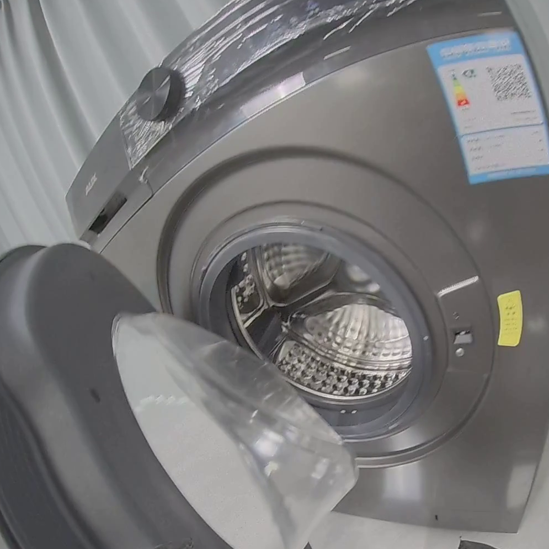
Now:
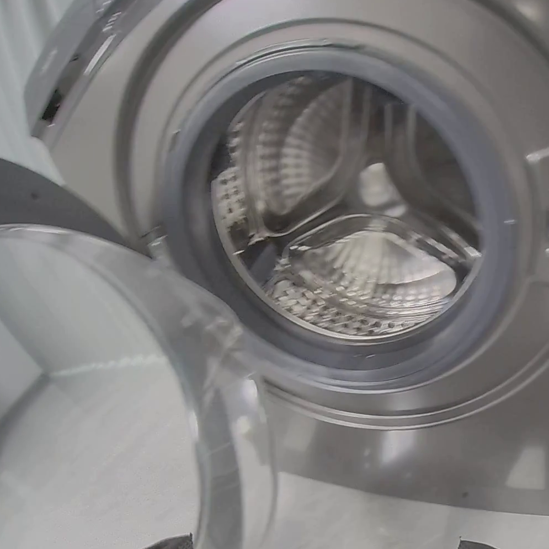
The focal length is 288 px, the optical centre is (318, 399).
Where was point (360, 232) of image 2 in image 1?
[347, 305]
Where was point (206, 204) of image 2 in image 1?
[226, 305]
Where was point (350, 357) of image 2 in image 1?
[339, 414]
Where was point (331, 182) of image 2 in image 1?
[323, 266]
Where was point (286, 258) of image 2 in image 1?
[289, 323]
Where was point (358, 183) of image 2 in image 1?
[344, 266]
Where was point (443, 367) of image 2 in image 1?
[399, 425]
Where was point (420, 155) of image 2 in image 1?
hidden
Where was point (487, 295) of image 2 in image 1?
[419, 380]
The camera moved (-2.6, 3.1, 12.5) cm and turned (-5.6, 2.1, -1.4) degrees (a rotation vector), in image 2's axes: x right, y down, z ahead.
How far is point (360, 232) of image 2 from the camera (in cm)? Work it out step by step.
Match in image 1: (347, 305)
Lens distortion: too large to triangulate
Depth by eye ~ 47.5 cm
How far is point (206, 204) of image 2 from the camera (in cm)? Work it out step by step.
Match in image 1: (226, 305)
Lens distortion: too large to triangulate
Depth by eye ~ 25.6 cm
